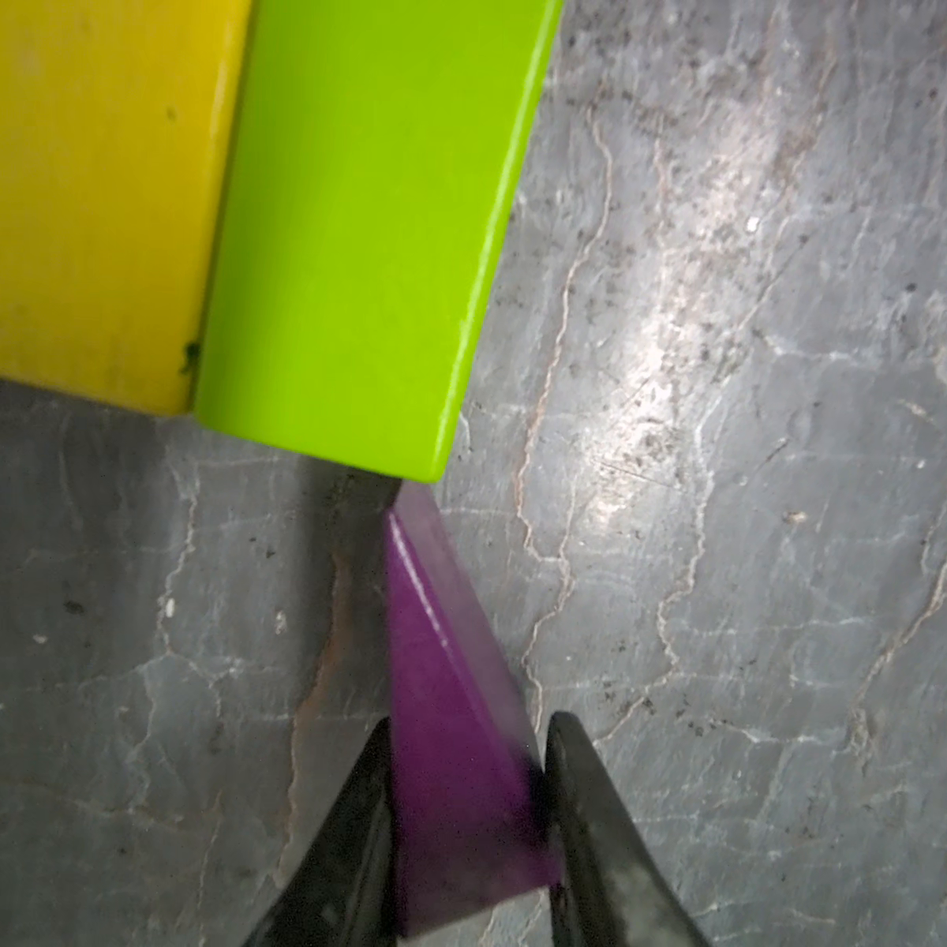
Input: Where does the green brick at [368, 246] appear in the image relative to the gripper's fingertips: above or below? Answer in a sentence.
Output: The green brick at [368, 246] appears above the gripper's fingertips in the image.
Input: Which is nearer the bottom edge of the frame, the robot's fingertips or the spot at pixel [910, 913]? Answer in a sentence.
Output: The spot at pixel [910, 913] is nearer the bottom of the frame than the robot's fingertips.
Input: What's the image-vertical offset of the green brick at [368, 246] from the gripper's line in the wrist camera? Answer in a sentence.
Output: Offset is 3.2 inches up.
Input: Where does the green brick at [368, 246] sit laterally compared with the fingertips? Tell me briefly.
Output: For the green brick at [368, 246]: 0.4 inches left.
